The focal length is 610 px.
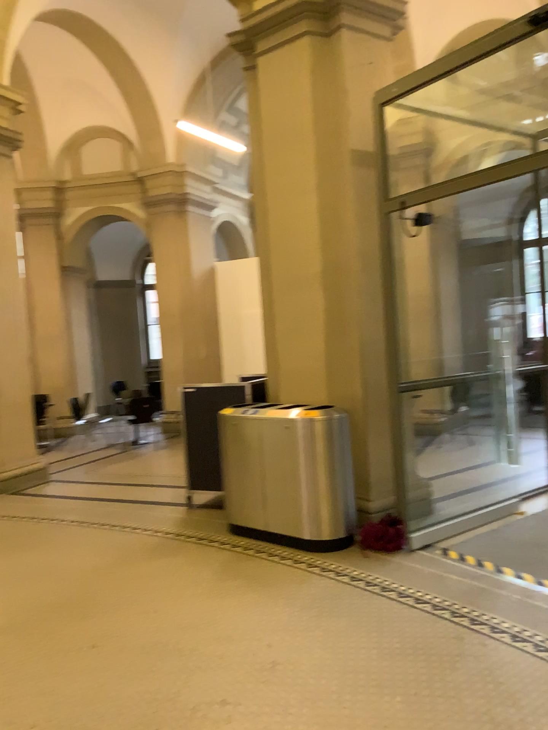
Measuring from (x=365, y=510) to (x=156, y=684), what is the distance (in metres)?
2.38

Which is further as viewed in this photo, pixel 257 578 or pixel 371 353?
pixel 371 353

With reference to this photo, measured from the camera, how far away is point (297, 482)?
439 cm

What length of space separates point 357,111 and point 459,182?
136cm

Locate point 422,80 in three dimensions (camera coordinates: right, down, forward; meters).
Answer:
(0.98, -1.89, 4.06)

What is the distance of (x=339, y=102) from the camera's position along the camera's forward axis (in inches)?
192

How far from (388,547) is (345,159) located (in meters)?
2.97

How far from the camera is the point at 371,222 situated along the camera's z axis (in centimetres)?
474

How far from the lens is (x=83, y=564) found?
439 centimetres

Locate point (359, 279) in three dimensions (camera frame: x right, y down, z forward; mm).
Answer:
(673, -665, 4848)

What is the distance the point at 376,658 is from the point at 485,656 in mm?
505

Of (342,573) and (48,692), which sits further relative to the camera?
(342,573)

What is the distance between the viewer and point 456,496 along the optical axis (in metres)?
4.91

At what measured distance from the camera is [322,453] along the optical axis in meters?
4.37

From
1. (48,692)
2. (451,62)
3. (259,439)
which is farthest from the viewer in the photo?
(259,439)

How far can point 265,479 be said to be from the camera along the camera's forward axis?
462 centimetres

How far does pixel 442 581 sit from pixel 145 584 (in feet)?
6.17

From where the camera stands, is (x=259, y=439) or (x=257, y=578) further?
(x=259, y=439)

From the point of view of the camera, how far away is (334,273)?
16.2 ft

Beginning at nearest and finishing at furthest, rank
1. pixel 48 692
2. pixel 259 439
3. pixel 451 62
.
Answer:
pixel 48 692
pixel 451 62
pixel 259 439

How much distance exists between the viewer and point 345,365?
16.4 feet

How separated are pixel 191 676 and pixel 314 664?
0.58 m

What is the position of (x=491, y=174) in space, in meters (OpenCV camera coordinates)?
(1.33, -1.17, 3.76)
